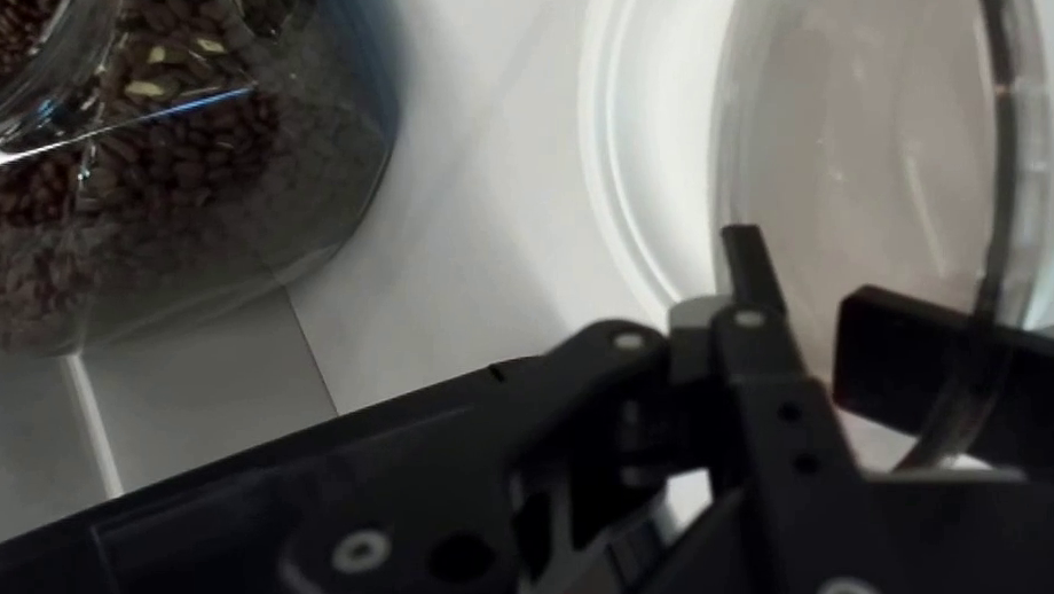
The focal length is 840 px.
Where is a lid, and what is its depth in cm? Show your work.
Pixel: (876, 135)
Edges: (722, 100), (1032, 100)
Span in pixels = 1032 − 722 = 310 px
Actual span ≈ 7.9 cm
Depth = focal length × actual span / span in pixels = 840 × 7.9 / 310 = 21.4 cm
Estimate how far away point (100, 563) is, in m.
0.194
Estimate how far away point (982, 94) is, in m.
0.182
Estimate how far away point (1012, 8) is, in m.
0.177
